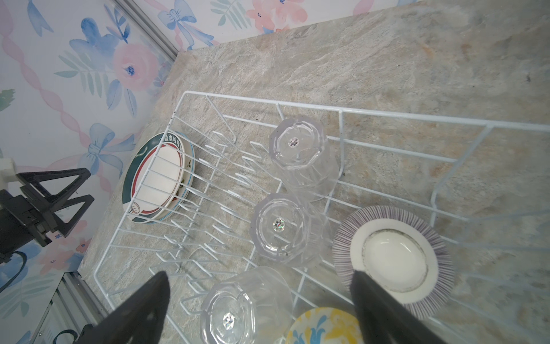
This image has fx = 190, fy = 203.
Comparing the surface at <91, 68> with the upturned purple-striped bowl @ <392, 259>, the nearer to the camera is the upturned purple-striped bowl @ <392, 259>.
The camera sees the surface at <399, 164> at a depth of 27 cm.
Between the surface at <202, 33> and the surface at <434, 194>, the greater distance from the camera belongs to the surface at <202, 33>.
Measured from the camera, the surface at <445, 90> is 27 cm away.
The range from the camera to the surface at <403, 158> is 27 cm.
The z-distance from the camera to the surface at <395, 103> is 30 cm.
